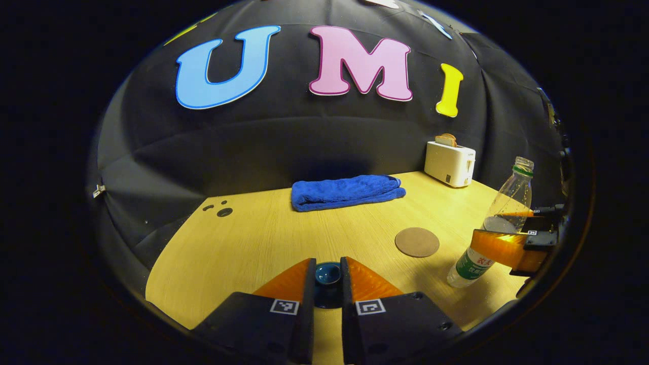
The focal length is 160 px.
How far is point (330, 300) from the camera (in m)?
0.078
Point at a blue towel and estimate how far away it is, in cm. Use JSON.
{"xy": [327, 194], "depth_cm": 47.4}
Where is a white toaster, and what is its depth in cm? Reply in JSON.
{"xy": [449, 160], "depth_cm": 43.3}
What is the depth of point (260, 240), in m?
0.314
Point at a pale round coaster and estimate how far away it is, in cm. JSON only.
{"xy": [416, 240], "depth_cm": 26.5}
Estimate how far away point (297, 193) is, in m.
0.480
